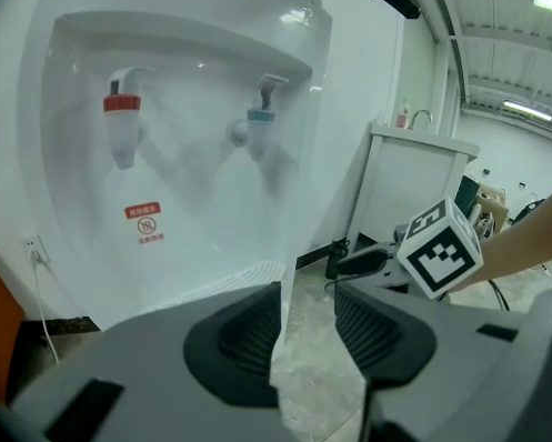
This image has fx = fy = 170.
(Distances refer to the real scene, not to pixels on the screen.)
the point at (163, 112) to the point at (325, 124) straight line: 586 mm
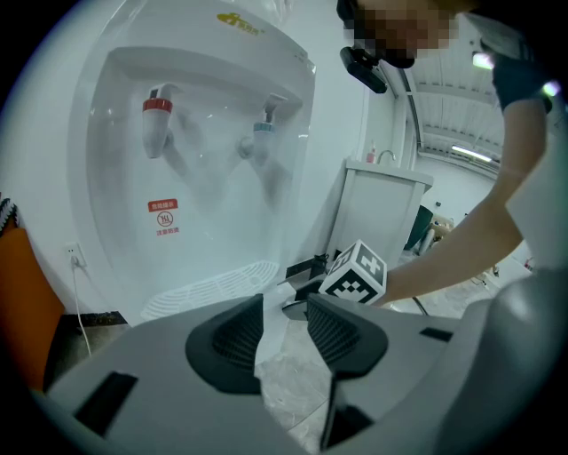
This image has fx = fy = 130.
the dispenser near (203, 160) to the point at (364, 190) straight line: 856 mm
